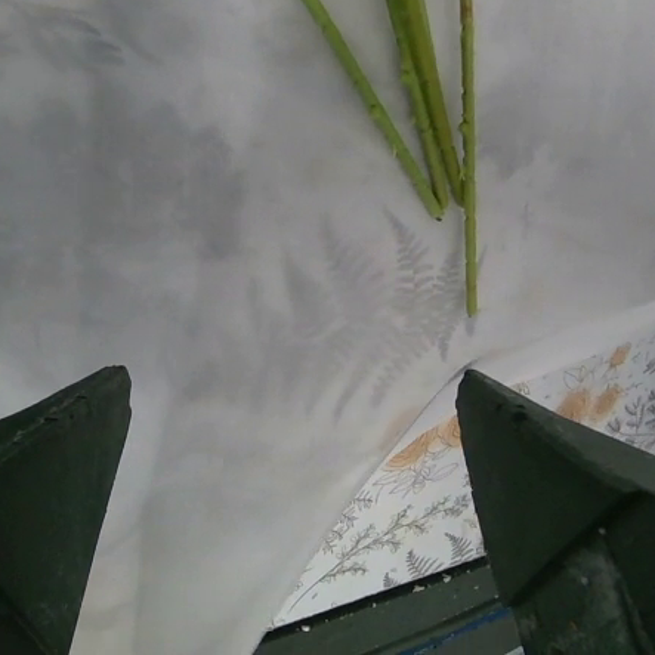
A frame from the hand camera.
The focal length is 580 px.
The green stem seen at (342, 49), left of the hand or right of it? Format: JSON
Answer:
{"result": "right"}
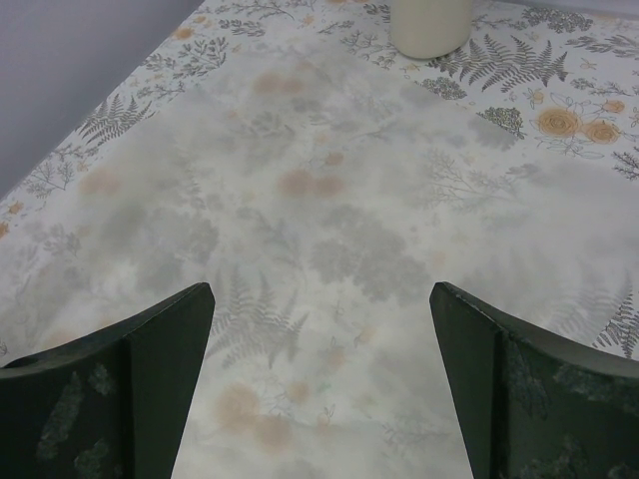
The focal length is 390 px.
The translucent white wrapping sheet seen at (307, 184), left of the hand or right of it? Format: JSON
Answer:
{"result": "left"}
